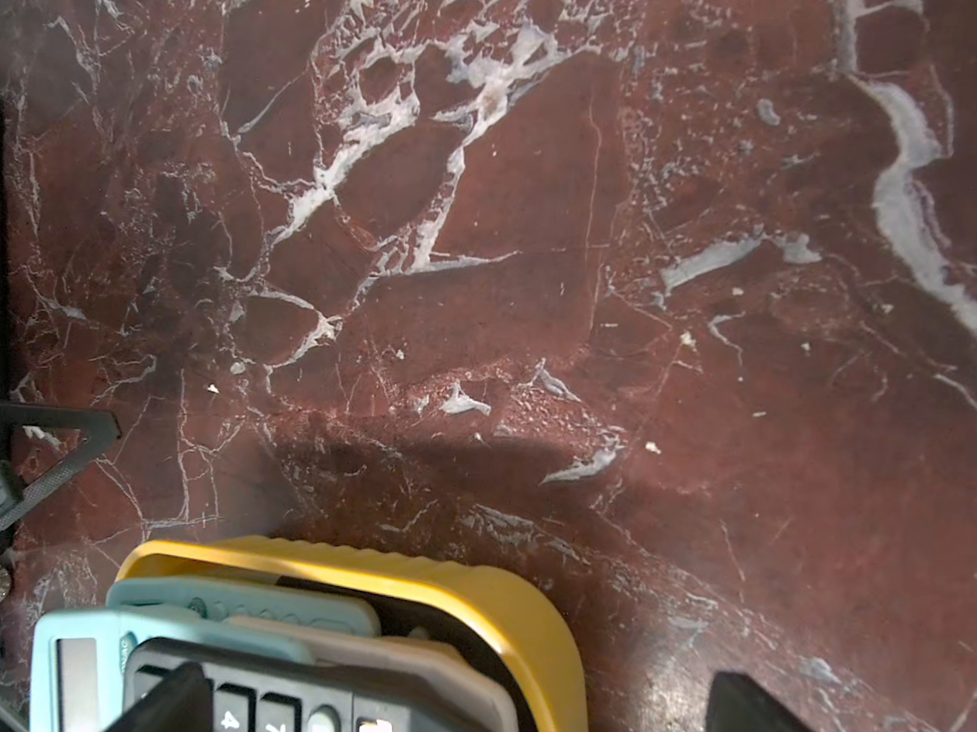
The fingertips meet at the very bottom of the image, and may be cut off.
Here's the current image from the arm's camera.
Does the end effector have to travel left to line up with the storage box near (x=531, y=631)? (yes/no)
no
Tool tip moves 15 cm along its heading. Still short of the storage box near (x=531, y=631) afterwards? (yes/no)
no
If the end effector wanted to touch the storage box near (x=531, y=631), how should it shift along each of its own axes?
right: 2.4 cm; down: 5.6 cm; forward: 6.4 cm
